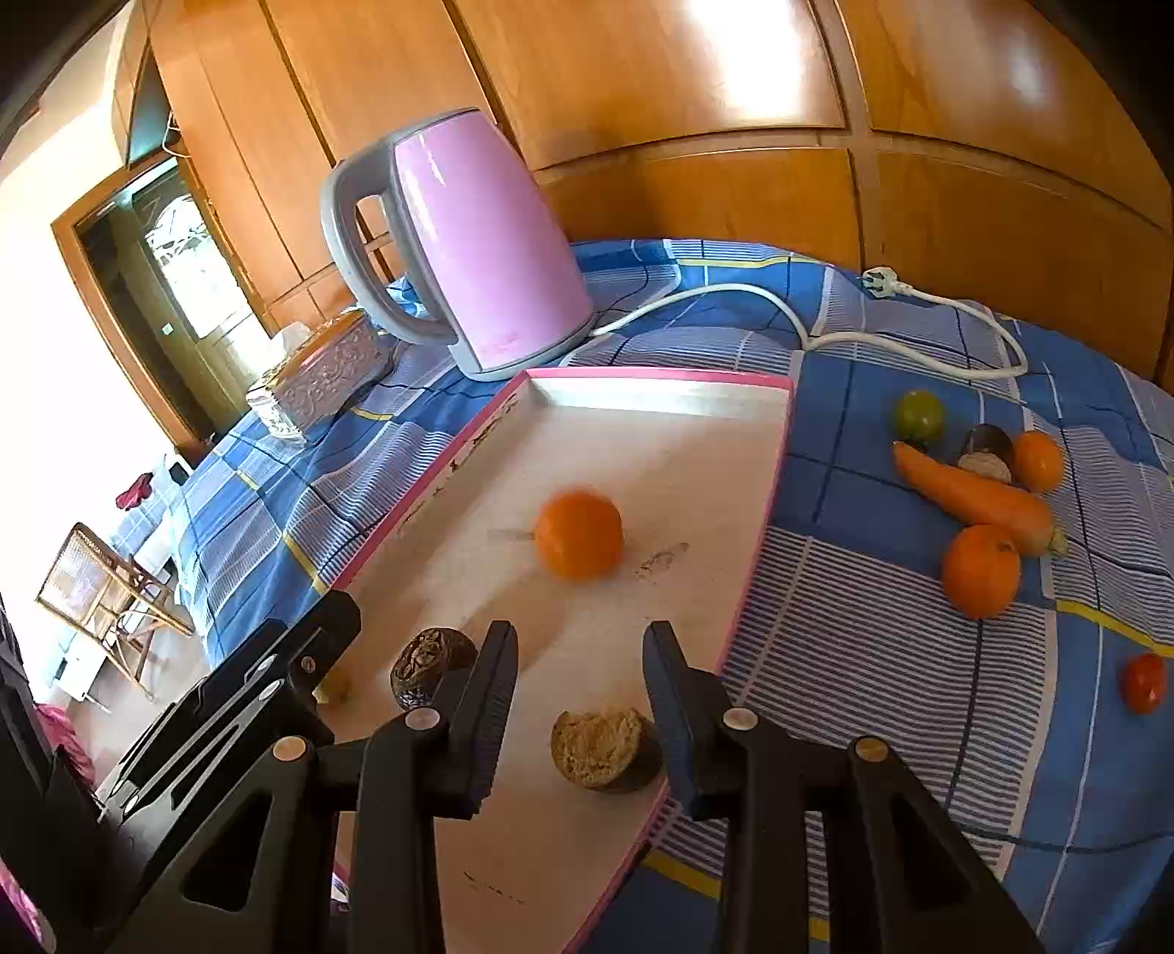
object width the big orange near (x=580, y=528): 0.038 meters
deeper object, the pink kettle near (x=486, y=256) vs the big orange near (x=580, y=528): The pink kettle
the carrot near (x=963, y=485) camera depth: 0.159 meters
